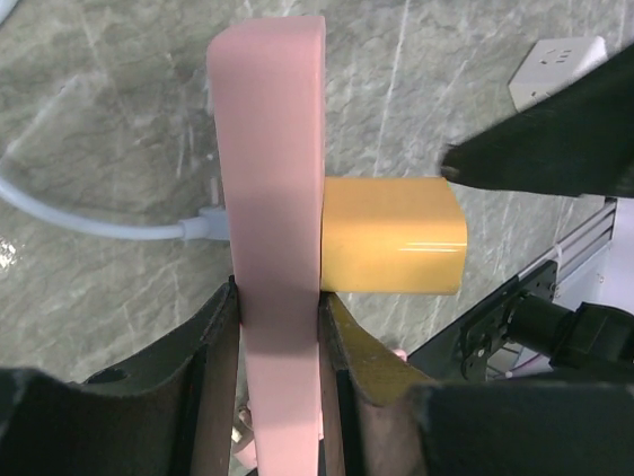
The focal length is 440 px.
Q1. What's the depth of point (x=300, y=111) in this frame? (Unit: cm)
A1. Around 10.6 cm.

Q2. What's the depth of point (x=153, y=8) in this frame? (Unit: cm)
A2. Around 21.8 cm.

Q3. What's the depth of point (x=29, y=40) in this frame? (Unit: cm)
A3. Around 19.0 cm.

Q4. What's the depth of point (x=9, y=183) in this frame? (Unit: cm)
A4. Around 19.9 cm.

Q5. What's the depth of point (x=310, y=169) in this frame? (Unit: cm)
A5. Around 11.4 cm.

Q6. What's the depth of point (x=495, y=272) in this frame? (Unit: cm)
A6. Around 51.7 cm.

